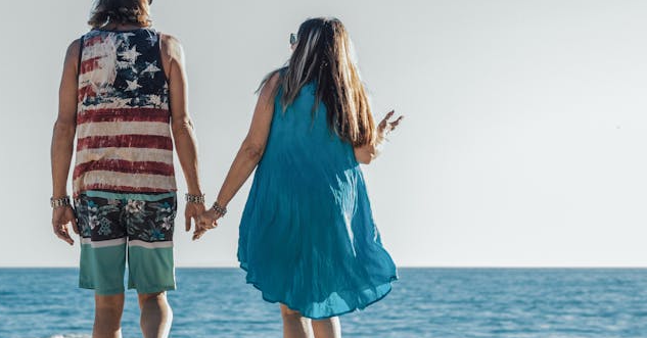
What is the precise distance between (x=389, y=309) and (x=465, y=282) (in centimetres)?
4097

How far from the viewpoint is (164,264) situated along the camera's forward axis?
447 centimetres

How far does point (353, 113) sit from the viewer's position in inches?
191

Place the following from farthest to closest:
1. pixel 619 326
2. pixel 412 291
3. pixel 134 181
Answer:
pixel 412 291, pixel 619 326, pixel 134 181

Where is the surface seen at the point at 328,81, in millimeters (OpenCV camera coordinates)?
(23, -403, 4804)

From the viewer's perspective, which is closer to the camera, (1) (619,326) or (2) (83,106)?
(2) (83,106)

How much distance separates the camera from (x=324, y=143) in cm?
486

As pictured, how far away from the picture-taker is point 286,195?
192 inches

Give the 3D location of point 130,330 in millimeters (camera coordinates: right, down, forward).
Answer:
(-5774, 4816, 31487)

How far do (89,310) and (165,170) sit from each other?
38.7 meters

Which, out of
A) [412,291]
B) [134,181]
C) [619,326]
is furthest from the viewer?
[412,291]

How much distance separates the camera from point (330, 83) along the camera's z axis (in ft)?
15.8

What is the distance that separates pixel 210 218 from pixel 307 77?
2.57 ft

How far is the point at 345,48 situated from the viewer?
4.88 m

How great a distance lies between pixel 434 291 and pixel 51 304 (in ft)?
77.7

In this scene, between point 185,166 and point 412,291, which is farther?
point 412,291

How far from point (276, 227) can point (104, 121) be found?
38.9 inches

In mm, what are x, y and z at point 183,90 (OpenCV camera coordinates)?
(-602, -338, 4486)

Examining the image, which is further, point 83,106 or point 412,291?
point 412,291

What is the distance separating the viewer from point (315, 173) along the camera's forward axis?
4.86 m

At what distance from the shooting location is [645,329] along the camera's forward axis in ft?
101

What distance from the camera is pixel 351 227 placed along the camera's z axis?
499cm

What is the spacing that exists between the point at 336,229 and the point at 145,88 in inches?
44.6
